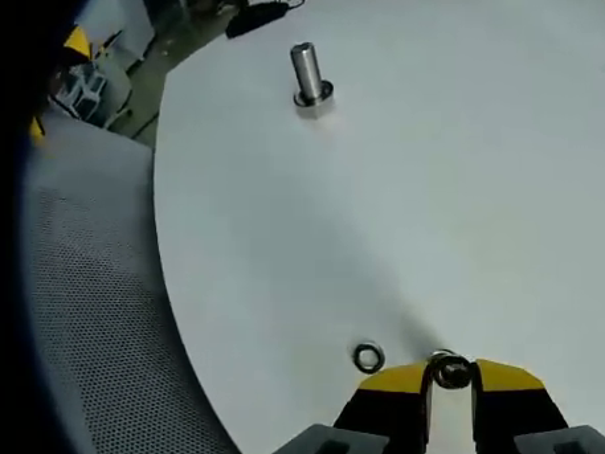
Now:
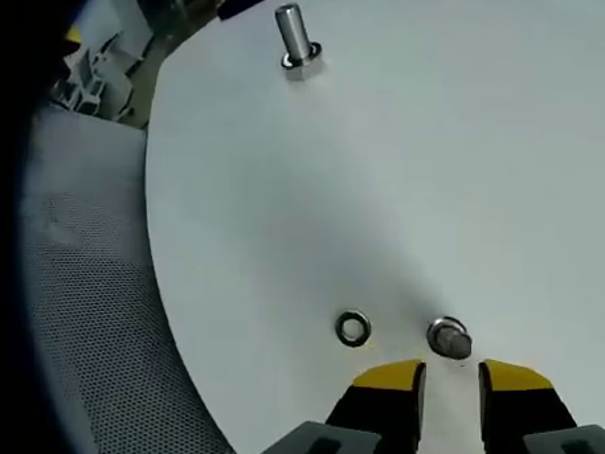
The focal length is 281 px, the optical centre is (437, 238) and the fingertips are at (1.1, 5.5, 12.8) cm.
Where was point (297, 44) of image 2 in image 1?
[310, 84]
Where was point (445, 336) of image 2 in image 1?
[447, 370]
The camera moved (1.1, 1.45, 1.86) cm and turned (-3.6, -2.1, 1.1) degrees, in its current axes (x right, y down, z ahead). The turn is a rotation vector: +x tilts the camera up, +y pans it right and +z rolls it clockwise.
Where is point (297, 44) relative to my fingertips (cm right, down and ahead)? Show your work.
Match in image 1: (310, 84)
Lens distortion: too large to triangulate
Depth by eye ≈ 15.5 cm
Right of the camera ≈ -10.7 cm
Down from the camera ≈ -14.8 cm
From the fingertips = (right, down, depth) − fingertips = (-10.7, -14.8, 15.5) − (1.1, 5.5, 12.8) = (-11.8, -20.3, 2.7) cm
Between the fingers? no
